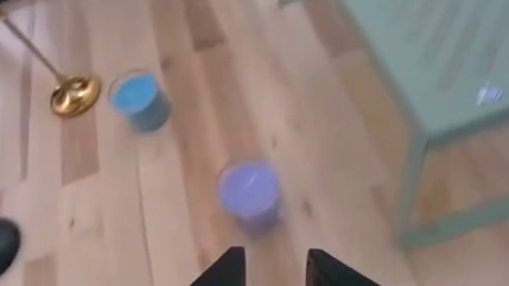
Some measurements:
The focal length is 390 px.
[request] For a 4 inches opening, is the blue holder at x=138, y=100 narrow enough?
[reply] yes
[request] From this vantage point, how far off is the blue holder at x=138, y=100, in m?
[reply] 0.382 meters
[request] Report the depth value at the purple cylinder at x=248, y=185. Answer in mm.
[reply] 300 millimeters
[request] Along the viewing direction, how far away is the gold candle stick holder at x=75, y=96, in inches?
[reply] 17.6 inches
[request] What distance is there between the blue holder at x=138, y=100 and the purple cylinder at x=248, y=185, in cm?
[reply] 16.1 centimeters
